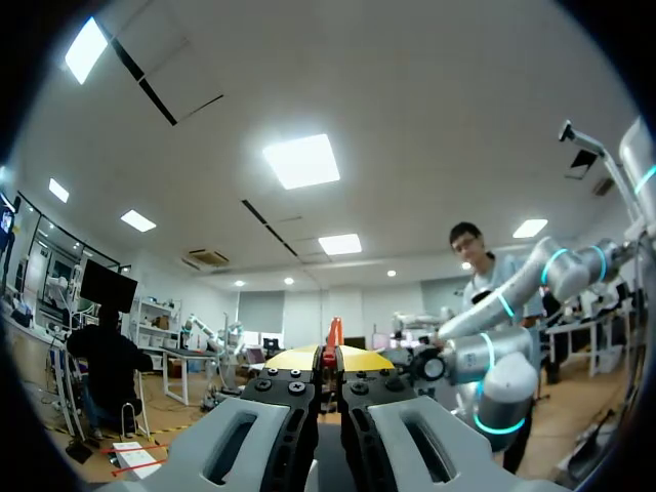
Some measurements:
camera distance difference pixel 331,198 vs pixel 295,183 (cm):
37
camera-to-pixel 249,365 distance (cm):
216
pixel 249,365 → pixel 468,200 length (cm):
345
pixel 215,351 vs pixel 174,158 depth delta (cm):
82
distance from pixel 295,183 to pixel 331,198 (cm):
52
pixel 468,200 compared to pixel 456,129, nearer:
pixel 456,129
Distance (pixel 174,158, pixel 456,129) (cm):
270
